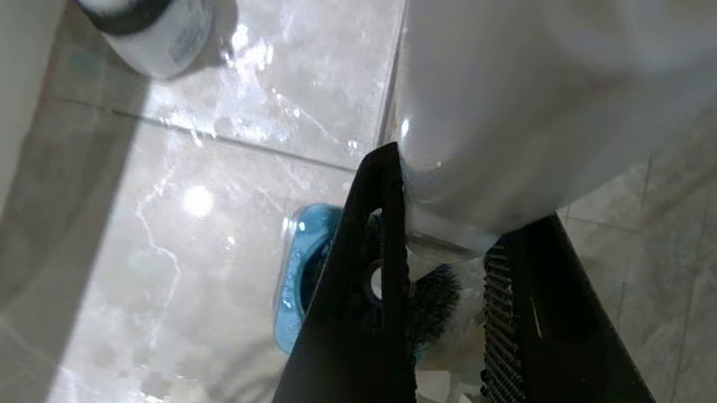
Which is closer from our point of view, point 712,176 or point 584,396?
point 584,396

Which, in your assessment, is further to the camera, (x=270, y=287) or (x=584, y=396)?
(x=270, y=287)

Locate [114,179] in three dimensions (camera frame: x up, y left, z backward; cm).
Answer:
(2.1, 22.4, -52.9)

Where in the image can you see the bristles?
(429, 306)

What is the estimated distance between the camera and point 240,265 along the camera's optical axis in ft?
1.776

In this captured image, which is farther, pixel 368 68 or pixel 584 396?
pixel 368 68

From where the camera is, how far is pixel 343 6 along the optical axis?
22.25 inches

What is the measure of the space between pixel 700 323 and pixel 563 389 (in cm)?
63.5

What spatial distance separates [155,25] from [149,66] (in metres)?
0.082

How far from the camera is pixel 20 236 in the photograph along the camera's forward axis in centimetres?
51.4

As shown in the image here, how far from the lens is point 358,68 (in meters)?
0.561

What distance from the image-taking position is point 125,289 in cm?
52.6

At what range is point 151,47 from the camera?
17.31 inches

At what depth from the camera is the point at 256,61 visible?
551mm

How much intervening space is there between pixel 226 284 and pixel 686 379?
496 millimetres

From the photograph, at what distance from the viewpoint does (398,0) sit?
1.860 feet

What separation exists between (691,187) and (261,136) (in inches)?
18.57

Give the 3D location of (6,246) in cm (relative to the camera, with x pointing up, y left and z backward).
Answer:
(-4.0, 31.2, -51.2)
